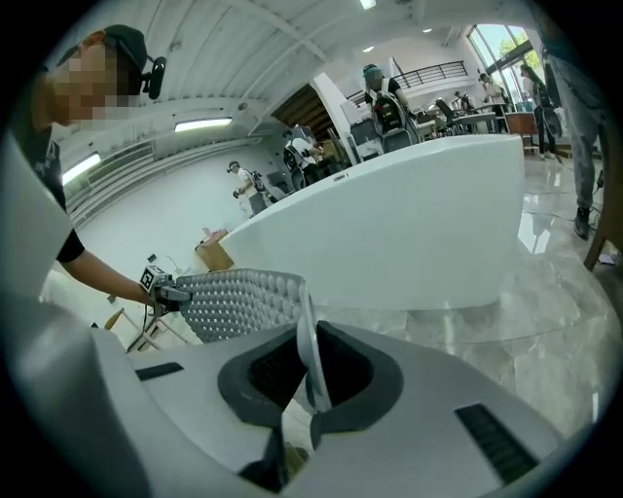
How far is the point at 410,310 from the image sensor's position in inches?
21.05

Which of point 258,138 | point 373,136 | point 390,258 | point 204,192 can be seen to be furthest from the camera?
point 258,138

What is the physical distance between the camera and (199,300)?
38.5 cm

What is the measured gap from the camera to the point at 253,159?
4123 millimetres

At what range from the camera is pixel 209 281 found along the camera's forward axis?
382 millimetres

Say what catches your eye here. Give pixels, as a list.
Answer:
- mat [238, 302]

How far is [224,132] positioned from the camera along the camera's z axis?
284.1 cm

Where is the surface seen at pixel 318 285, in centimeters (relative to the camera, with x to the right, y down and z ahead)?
(2.9, 15.6, 69.3)

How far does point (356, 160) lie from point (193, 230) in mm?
4093

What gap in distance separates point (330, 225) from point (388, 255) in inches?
8.32

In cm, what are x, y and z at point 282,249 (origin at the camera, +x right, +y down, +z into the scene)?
(-13.4, -1.5, 64.6)

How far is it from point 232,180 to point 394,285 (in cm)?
456.1

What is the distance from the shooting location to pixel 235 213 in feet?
11.918

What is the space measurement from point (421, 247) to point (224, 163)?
15.790 ft

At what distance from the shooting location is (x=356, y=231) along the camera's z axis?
440 mm

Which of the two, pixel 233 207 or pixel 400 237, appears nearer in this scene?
pixel 400 237

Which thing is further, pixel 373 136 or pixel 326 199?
pixel 373 136

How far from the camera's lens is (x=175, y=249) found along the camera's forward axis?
2.451 metres
